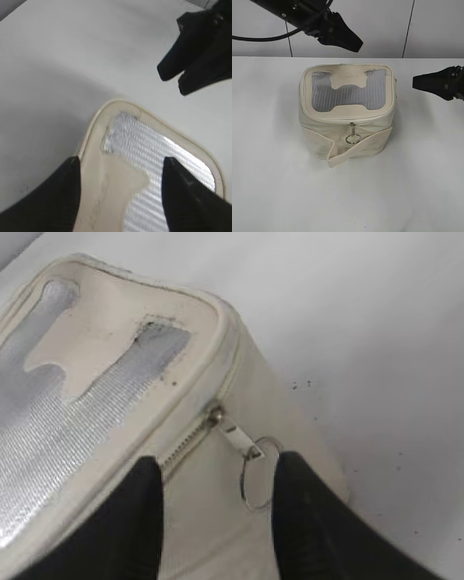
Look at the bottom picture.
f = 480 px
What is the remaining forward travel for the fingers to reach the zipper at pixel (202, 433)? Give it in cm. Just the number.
5.5

